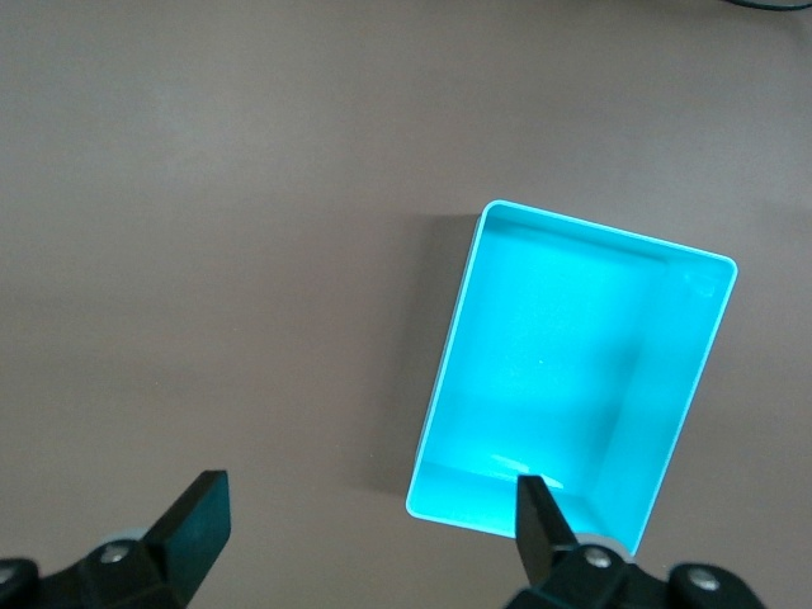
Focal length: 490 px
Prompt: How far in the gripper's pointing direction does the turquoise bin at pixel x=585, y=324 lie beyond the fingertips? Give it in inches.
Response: 15.5 inches

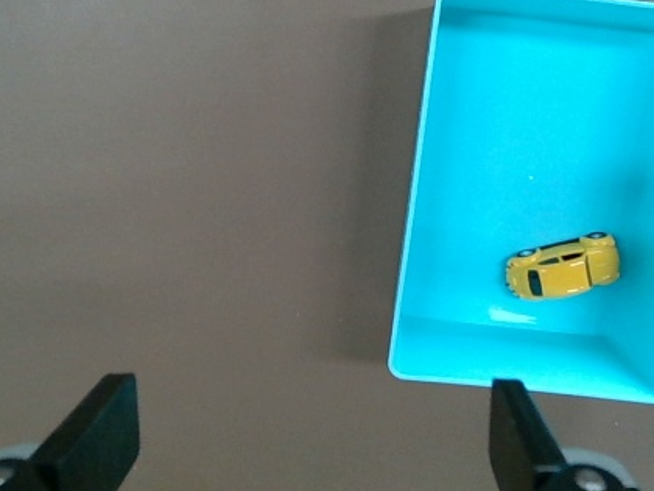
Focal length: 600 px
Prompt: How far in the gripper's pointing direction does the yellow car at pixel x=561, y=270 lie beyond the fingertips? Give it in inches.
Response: 14.9 inches

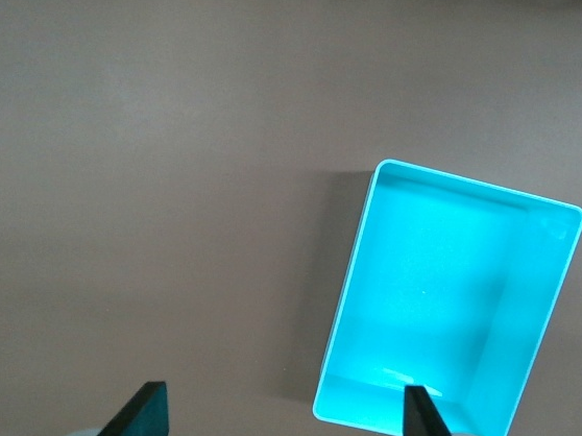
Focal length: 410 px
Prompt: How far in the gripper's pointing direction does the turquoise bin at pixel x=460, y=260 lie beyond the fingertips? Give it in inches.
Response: 15.5 inches

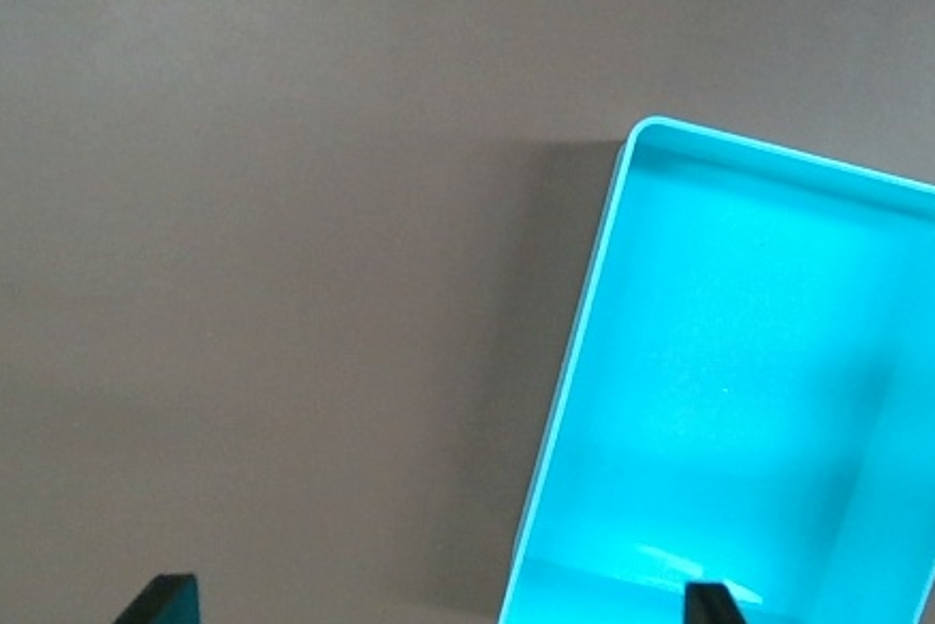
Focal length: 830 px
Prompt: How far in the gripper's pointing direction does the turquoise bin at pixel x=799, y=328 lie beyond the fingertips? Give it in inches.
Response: 15.5 inches

